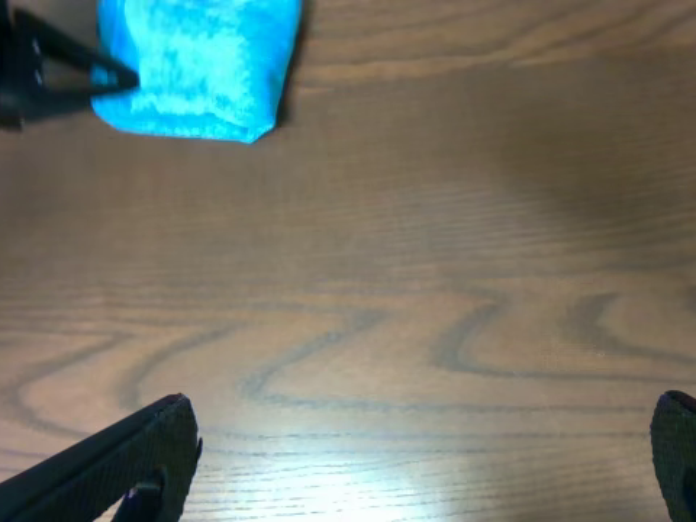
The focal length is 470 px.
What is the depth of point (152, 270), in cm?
35.9
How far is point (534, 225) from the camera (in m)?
0.332
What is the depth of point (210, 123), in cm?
35.8
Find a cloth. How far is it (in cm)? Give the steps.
Position in the image: (206, 48)
Edges: (124, 62), (286, 72)
Span in pixels = √((286 - 124)² + (72 - 62)²) = 162 px
Real span ≈ 12.2 cm
Distance = focal length × real span / span in pixels = 470 × 12.2 / 162 = 35.4 cm
